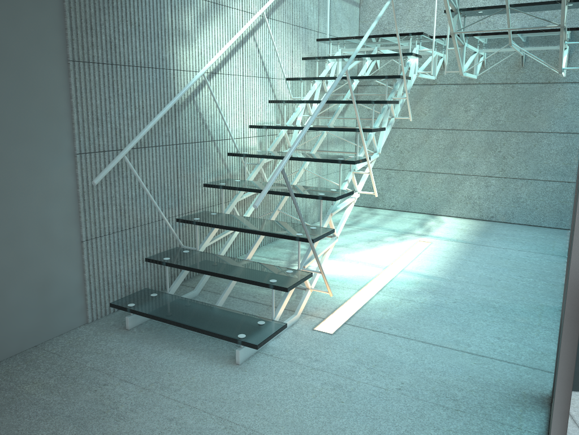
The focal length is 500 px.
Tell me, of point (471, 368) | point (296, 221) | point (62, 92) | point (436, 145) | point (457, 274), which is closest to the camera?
point (471, 368)

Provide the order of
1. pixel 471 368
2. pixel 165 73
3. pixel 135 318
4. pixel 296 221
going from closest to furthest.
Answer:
pixel 471 368 → pixel 135 318 → pixel 165 73 → pixel 296 221

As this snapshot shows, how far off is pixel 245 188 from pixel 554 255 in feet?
7.55

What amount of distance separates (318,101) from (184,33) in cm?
92

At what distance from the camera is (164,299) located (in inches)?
94.7

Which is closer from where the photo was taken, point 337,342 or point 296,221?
point 337,342

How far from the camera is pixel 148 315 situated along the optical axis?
2.24 metres

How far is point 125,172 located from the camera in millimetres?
2507

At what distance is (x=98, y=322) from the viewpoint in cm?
241

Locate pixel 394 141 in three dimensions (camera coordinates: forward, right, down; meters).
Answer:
(4.85, 1.02, -0.56)

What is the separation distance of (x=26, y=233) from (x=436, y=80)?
12.1 feet

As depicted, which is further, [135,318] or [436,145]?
[436,145]

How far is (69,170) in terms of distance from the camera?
7.33ft

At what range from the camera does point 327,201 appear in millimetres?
4600

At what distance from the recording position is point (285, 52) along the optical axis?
12.2 feet

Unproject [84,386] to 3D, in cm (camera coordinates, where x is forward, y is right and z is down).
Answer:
(187, -76, 69)

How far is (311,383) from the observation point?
189 cm

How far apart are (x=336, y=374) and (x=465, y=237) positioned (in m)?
2.39

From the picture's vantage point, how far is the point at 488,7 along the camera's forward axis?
326cm

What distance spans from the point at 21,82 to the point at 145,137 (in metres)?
0.69

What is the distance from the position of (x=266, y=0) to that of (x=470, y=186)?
97.0 inches

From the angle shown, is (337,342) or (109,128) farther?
(109,128)

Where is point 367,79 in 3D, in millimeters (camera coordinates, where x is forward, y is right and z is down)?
(3323, 519, -798)
